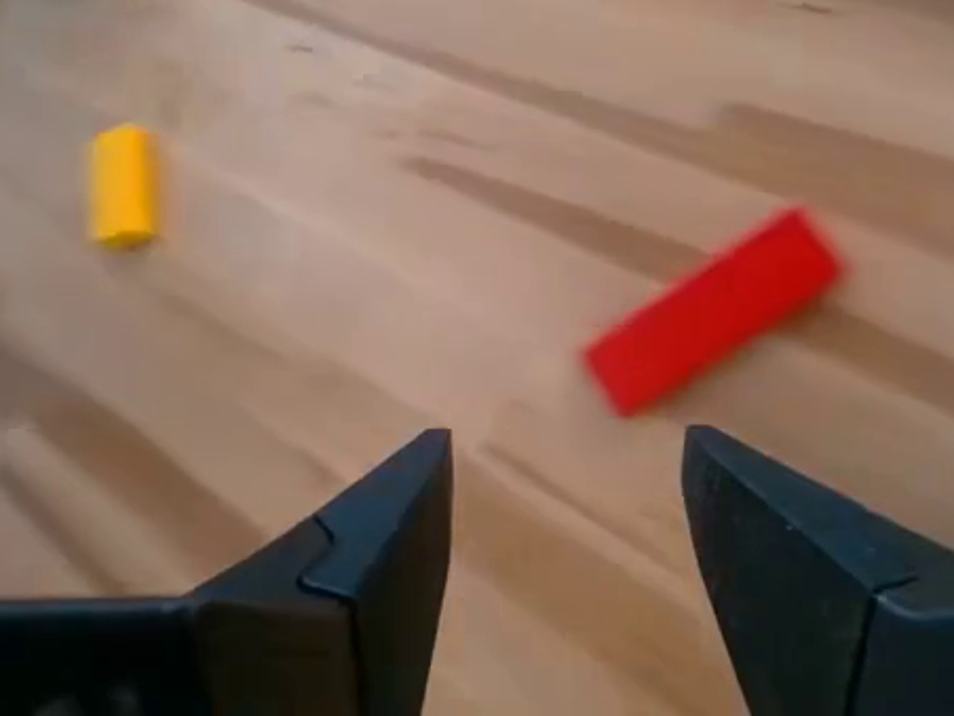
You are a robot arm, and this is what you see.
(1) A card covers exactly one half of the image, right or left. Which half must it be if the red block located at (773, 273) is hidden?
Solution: right
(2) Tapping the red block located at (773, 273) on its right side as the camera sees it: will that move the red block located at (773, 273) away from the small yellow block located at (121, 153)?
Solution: no
